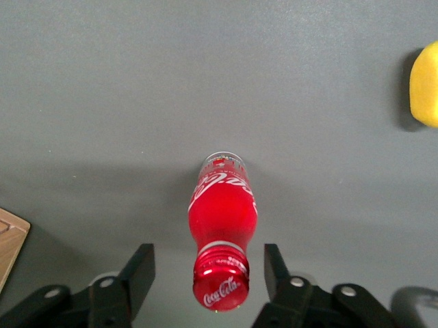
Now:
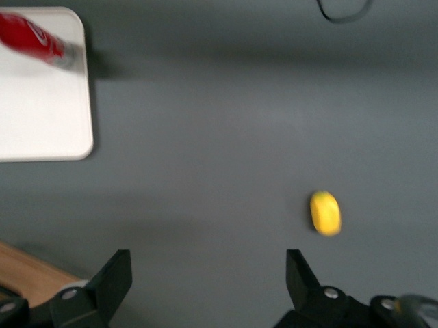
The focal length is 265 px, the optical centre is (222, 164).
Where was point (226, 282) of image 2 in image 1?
hidden
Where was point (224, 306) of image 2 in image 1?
hidden
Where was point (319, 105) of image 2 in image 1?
out of view
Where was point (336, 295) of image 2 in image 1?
on the gripper
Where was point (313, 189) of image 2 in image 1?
[418, 42]
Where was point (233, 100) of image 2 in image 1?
out of view
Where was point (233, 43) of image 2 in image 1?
out of view
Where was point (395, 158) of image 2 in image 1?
out of view
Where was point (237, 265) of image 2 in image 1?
[260, 186]
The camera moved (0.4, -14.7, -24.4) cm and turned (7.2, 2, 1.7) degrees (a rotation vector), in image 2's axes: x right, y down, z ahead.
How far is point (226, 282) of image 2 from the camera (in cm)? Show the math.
In image 1: hidden, so can't triangulate
Depth by eye ≈ 55.2 cm
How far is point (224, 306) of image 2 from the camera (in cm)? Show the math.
In image 1: hidden, so can't triangulate
Depth by eye ≈ 56.0 cm
